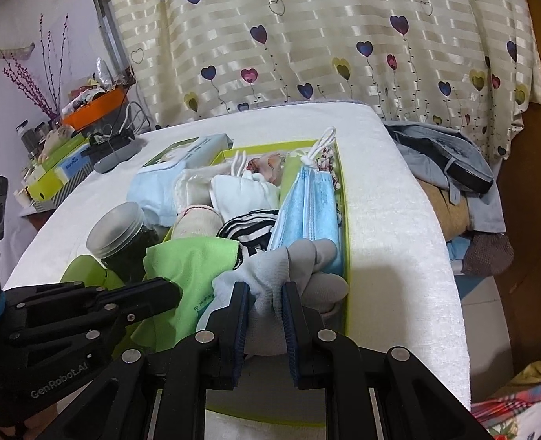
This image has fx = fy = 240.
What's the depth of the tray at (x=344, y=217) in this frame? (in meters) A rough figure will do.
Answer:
0.18
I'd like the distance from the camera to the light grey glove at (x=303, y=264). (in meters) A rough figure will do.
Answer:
0.13
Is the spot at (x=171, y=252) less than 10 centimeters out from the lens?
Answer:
nope
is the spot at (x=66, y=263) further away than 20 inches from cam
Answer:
nope
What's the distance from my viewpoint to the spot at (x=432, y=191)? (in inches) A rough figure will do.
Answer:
18
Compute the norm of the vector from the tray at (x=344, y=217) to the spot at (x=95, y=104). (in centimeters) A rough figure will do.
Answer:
93
